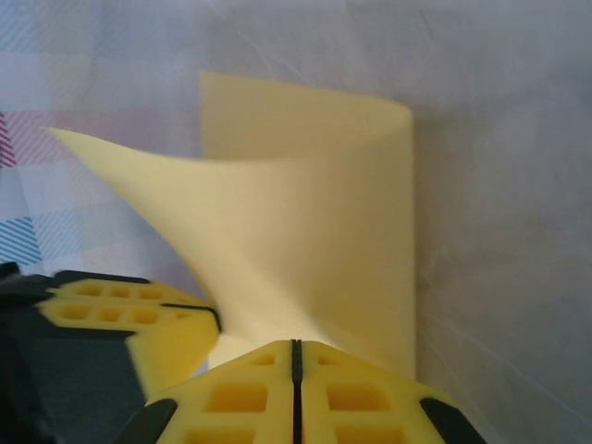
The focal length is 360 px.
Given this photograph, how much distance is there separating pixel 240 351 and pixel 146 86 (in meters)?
0.120

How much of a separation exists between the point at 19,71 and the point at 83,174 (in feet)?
0.597

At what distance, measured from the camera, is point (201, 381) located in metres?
0.069

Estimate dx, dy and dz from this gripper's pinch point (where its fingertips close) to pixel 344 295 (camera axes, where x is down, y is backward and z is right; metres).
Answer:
(-0.016, -0.002, 0.012)

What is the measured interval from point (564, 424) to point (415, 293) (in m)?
0.034

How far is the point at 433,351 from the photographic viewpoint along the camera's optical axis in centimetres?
8.2

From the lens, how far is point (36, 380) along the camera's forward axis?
0.118m

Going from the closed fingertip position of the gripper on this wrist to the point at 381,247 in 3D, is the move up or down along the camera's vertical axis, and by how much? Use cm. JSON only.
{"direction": "up", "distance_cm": 3.0}

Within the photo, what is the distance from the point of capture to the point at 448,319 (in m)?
0.077

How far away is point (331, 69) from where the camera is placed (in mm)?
84

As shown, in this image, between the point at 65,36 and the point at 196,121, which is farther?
the point at 65,36

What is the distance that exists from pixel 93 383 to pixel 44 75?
270 mm

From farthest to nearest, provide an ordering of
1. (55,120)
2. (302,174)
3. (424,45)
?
1. (55,120)
2. (302,174)
3. (424,45)

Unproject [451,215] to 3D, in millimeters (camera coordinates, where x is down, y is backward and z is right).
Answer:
(-2, -71, 31)

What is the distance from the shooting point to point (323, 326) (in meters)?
0.106

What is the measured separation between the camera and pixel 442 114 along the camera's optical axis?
0.222ft

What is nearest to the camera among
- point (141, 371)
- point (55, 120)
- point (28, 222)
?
point (141, 371)

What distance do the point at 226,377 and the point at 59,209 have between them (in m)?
0.386

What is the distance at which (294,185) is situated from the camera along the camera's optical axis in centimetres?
9.5

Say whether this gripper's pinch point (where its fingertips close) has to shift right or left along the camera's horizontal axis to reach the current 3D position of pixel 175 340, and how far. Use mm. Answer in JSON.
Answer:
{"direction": "left", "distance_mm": 45}

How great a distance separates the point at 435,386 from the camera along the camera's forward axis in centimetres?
8.4

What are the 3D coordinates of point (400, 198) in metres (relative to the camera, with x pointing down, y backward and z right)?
(-0.005, -0.077, 0.023)

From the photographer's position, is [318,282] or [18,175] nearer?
[318,282]

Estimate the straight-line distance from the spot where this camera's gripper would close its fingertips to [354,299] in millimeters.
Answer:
21

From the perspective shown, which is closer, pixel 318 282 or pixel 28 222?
pixel 318 282

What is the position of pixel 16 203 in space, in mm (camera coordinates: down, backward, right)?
(-33, -589, -451)

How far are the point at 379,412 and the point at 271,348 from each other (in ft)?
0.099
